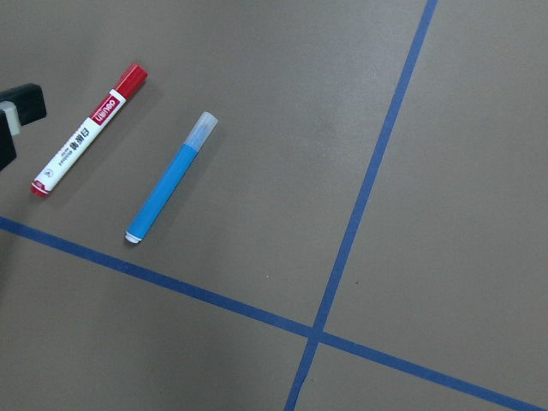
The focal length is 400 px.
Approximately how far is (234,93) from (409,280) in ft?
0.793

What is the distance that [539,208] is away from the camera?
38.8 cm

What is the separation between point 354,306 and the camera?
0.365 metres

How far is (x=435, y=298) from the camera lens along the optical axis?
37.2cm

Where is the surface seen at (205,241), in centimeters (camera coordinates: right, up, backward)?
(-6.3, -3.4, -35.9)

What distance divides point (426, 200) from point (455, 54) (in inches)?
6.01

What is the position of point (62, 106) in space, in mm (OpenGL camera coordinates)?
(-193, 89, -359)

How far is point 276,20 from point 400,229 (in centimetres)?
23.4

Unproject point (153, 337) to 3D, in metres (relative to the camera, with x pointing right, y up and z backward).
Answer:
(-0.106, -0.118, -0.347)

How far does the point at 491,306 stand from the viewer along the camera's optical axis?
0.375 metres

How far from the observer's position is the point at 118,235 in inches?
13.89

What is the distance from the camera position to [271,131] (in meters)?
0.374

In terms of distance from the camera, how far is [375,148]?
38.0 cm

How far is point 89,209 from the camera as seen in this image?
35.3cm

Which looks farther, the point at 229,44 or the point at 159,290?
the point at 229,44

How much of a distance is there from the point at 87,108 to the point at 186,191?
0.386ft

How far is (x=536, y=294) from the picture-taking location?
380 millimetres

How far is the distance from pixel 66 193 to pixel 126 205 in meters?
0.053

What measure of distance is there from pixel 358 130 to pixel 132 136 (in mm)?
212

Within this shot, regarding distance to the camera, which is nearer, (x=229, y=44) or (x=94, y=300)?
(x=94, y=300)
